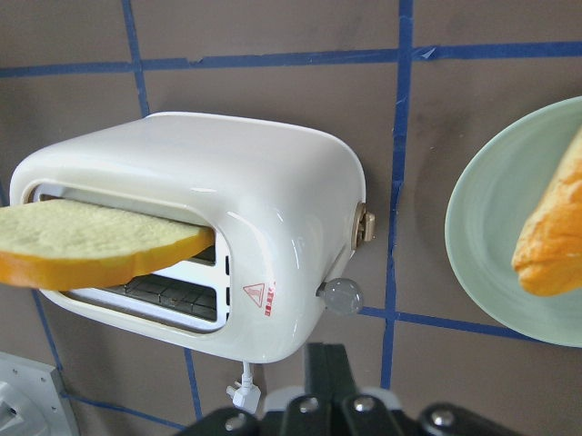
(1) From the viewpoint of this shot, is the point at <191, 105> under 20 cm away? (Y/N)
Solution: N
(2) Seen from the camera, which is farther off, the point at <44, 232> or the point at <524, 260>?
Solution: point at <524, 260>
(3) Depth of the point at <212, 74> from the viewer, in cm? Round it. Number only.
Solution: 38
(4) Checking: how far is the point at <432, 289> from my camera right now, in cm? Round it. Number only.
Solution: 39
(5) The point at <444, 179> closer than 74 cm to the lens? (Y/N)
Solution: Y
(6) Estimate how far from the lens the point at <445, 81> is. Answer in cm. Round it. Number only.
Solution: 32
